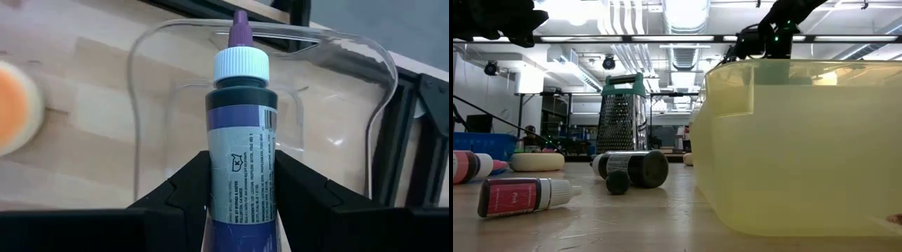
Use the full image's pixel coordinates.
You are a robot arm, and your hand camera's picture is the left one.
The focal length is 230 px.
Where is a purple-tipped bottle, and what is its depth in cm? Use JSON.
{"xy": [238, 151], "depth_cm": 8.9}
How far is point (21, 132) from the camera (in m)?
0.187
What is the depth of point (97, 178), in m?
0.219
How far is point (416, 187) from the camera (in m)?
0.259
